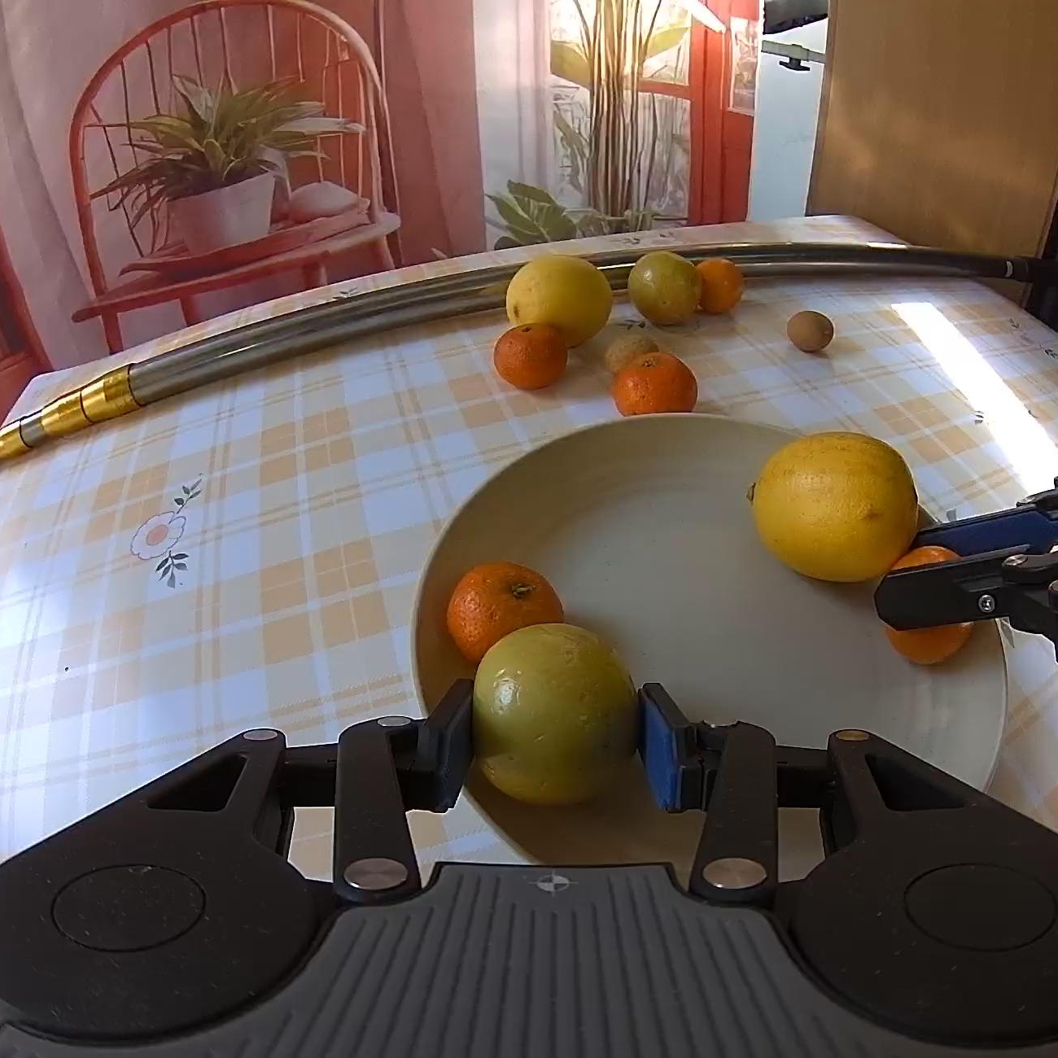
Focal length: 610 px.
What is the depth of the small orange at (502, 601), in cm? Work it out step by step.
Real size ≈ 3.3 cm
Edge pixels: (448, 628), (546, 581)
Apparent size = √((546 - 448)² + (628 - 581)²) = 109 px
Distance = focal length · real size / apparent size = 610 · 3.3 / 109 = 18.5 cm
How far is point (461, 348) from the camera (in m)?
0.343
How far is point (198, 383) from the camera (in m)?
0.331
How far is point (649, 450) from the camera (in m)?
0.245
